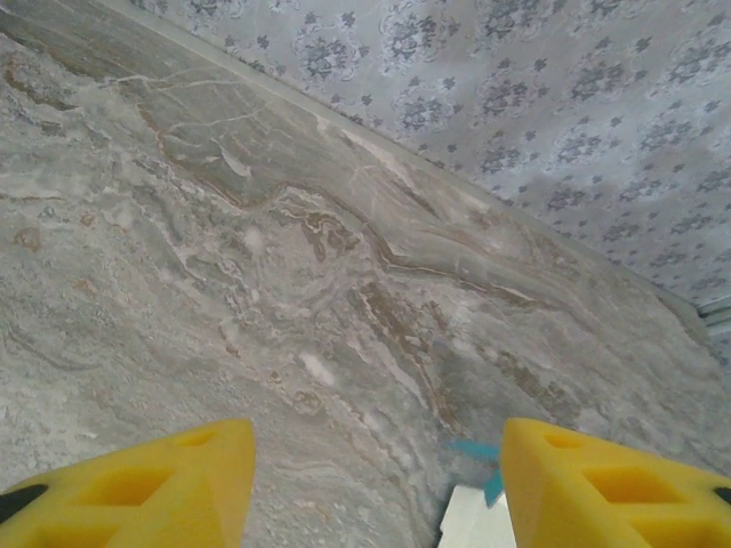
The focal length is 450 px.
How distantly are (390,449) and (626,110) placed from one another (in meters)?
0.412

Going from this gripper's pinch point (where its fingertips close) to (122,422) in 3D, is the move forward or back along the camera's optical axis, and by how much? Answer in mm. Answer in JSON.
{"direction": "forward", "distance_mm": 162}

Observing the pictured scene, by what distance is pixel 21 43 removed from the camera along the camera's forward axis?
1.037 ft

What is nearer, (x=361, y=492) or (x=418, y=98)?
(x=361, y=492)

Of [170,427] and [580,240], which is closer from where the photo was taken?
[170,427]

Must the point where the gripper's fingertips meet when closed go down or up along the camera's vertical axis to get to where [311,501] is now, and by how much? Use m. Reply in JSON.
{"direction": "down", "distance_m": 0.114}

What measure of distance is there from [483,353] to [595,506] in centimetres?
38.5

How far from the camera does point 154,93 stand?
358 mm

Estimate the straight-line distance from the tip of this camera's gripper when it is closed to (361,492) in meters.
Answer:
0.248

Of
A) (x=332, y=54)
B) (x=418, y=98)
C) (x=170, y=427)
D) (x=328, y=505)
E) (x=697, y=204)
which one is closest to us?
(x=170, y=427)

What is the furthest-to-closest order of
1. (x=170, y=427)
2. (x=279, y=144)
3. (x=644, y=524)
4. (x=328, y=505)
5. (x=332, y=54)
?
(x=332, y=54) → (x=279, y=144) → (x=328, y=505) → (x=170, y=427) → (x=644, y=524)

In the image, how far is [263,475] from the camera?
11.13 inches

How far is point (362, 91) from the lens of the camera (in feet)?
1.529

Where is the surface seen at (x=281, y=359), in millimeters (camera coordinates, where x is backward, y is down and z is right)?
(-322, 61, -64)

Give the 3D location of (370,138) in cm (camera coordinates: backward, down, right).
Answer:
(-47.9, -14.5, 0.0)

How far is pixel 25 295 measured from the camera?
255mm

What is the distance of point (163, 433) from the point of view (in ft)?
0.865

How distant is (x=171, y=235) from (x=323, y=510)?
215 millimetres

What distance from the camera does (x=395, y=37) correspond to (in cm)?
41.3

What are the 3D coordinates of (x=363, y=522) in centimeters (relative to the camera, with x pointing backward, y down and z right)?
(-30.3, 16.9, -0.5)

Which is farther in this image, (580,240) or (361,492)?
(580,240)

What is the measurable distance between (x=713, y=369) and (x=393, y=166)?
1.966 feet

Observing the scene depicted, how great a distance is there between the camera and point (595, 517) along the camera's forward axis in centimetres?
5.6

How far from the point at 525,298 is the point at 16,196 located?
461 mm

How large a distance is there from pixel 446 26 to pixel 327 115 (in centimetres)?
14.0

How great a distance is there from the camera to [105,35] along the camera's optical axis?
0.356 metres

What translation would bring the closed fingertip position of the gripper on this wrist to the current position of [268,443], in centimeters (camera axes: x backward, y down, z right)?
(-20.0, 7.6, -6.8)
